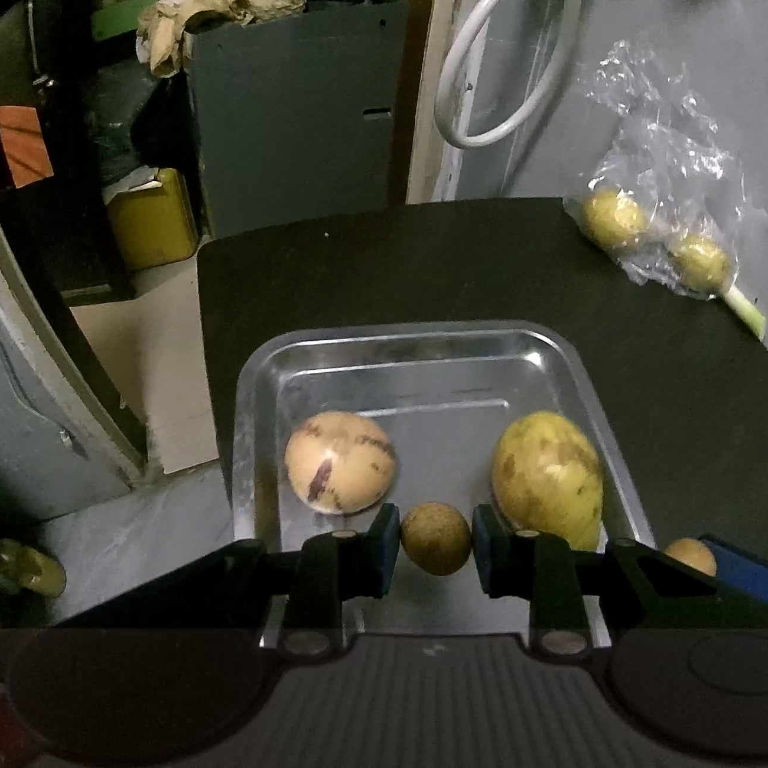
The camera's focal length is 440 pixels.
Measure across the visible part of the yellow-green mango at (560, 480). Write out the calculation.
Physical size ~ 5.3 cm
Endpoints: (490, 474), (602, 484)
Size in pixels = sqrt((602 - 490)**2 + (484 - 474)**2) = 112 px
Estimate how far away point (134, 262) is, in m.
1.251
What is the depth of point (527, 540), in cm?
10.7
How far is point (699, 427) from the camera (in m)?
0.280
